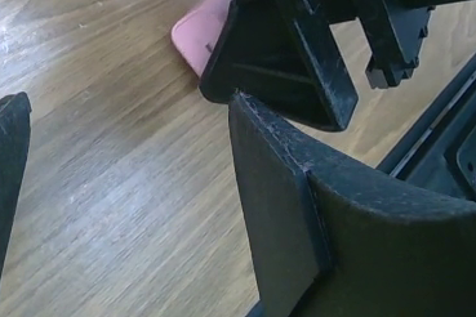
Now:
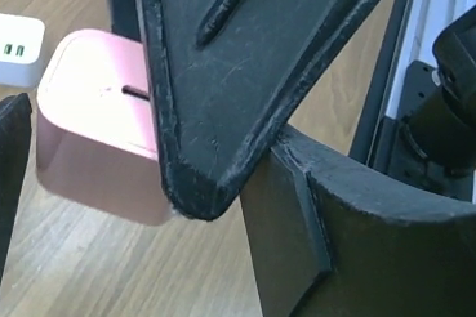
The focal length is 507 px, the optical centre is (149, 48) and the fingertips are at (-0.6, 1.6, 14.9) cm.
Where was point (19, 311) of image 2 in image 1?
[78, 55]
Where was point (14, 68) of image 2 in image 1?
out of view
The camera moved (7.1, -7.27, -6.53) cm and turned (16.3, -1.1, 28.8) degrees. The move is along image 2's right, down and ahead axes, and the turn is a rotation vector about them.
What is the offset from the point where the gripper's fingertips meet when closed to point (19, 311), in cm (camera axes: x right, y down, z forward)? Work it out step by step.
Same point in image 1: (78, 55)
Lens distortion: small
With the camera's turn undone = (78, 55) rotated by (-16.3, 1.1, -28.8) degrees = (134, 231)
Disparity in x = 134 - 19 = 115 px
Pixels from centre = 134 - 149 = -15 px
Depth = (focal length * move right - pixels from centre * move ahead) / disparity = (507 * 7.1 - (-15) * (-6.53)) / 115 = (3599.7 - 97.95) / 115 = 3501.75 / 115 = 30.4 cm
Right of the camera: about -7.9 cm
Down from the camera: about 16.0 cm
From the fingertips = (right, down, depth) - fingertips = (-7.9, 16.0, 30.4) - (-0.6, 1.6, 14.9) = (-7.3, 14.4, 15.5) cm
Between the fingers? no
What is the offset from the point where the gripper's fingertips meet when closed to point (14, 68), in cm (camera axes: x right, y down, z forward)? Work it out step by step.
Same point in image 1: out of view, so can't triangulate
Estimated depth: about 39.2 cm
Right of the camera = (x - centre x) * depth / focal length = (14 - 149) * 39.2 / 507 = -10.4 cm
Down from the camera = (y - centre y) * depth / focal length = (68 - 48) * 39.2 / 507 = 1.5 cm
From the fingertips = (right, down, depth) - fingertips = (-10.4, 1.5, 39.2) - (-0.6, 1.6, 14.9) = (-9.8, -0.1, 24.3) cm
Between the fingers? no
